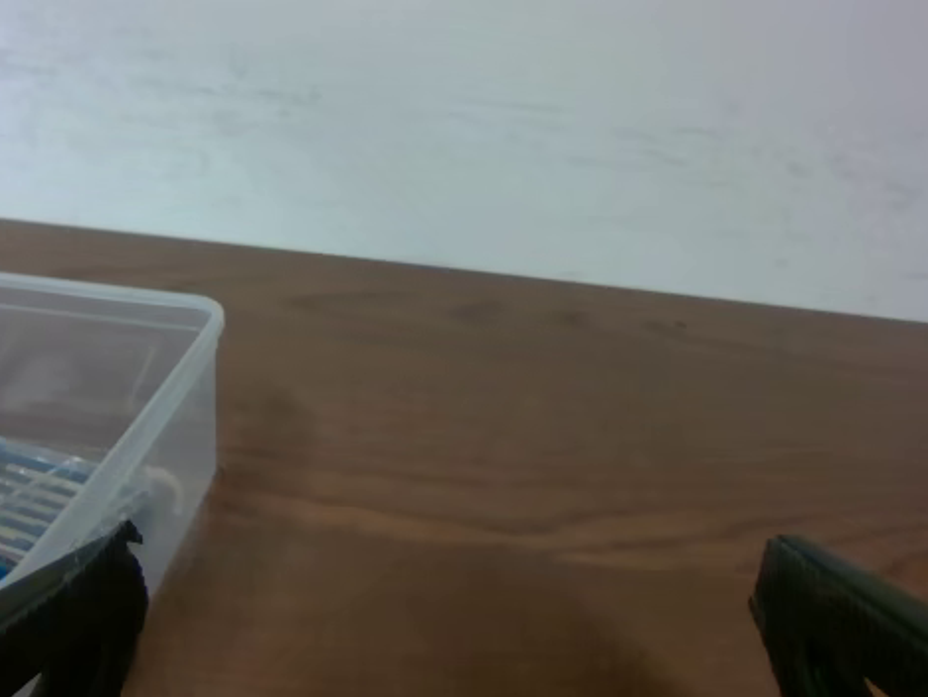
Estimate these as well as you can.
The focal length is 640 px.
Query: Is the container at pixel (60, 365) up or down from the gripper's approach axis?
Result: down
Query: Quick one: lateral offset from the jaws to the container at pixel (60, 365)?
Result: 8.0 inches left
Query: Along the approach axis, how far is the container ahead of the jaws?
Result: 9.0 inches
